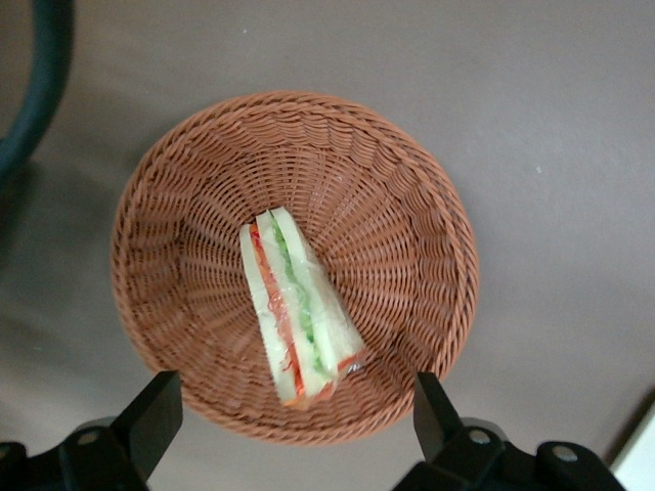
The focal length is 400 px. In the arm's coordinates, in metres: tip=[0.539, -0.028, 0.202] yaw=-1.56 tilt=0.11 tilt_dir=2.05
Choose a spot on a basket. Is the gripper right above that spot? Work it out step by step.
Basket: pixel (372, 199)
Spot straight below the gripper: (335, 266)
Offset right in the image ≈ 0.031 m
Offset up in the image ≈ 0.057 m
Image right, in the arm's axes = (cos(yaw), sin(yaw)) = (cos(-1.56), sin(-1.56)) = (0.011, -1.000)
Image up, in the arm's axes = (-sin(yaw), cos(yaw)) = (1.000, 0.011)
Move = offset right × image right + offset up × image up = 0.031 × (0.011, -1.000) + 0.057 × (1.000, 0.011) = (0.057, -0.030) m
New position = tip + move = (0.539, -0.028) + (0.057, -0.030) = (0.596, -0.058) m
Distance to move = √(0.057² + (-0.030)²) = 0.064 m
Lined up (within 0.02 m)? 0.064 ≥ 0.02, so no
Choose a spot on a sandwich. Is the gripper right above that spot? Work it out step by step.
Sandwich: pixel (312, 340)
Spot straight below the gripper: (335, 266)
Offset right in the image ≈ -0.008 m
Offset up in the image ≈ -0.028 m
Image right, in the arm's axes = (cos(yaw), sin(yaw)) = (cos(-1.56), sin(-1.56)) = (0.011, -1.000)
Image up, in the arm's axes = (-sin(yaw), cos(yaw)) = (1.000, 0.011)
Move = offset right × image right + offset up × image up = -0.008 × (0.011, -1.000) + (-0.028) × (1.000, 0.011) = (-0.028, 0.008) m
New position = tip + move = (0.539, -0.028) + (-0.028, 0.008) = (0.511, -0.020) m
Distance to move = √((-0.028)² + 0.008²) = 0.029 m
Lined up (within 0.02 m)? 0.029 ≥ 0.02, so no
